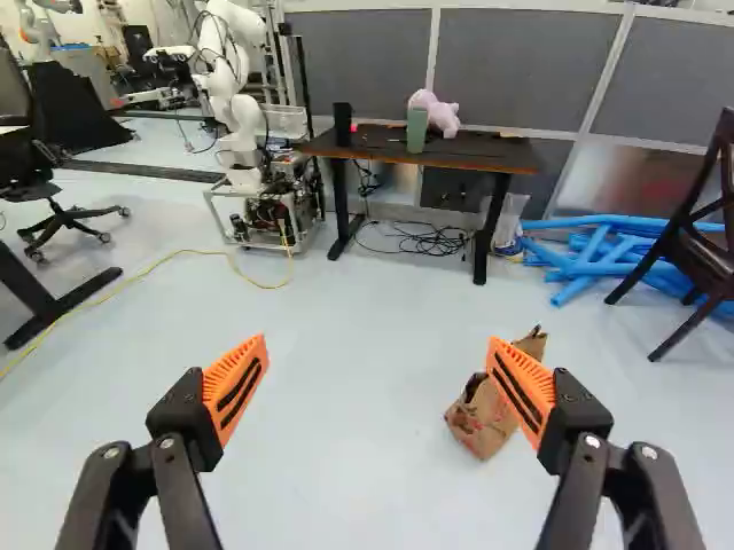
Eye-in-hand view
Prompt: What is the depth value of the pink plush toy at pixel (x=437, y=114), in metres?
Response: Around 1.387 metres.

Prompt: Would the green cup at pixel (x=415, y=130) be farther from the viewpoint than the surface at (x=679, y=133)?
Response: No.

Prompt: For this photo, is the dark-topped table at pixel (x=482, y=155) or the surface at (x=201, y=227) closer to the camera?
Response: The dark-topped table at pixel (x=482, y=155).

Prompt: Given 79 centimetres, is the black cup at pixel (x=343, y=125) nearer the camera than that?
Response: No.

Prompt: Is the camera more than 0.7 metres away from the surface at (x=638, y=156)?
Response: Yes.

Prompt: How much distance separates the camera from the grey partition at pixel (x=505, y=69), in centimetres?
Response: Around 138.3 centimetres.

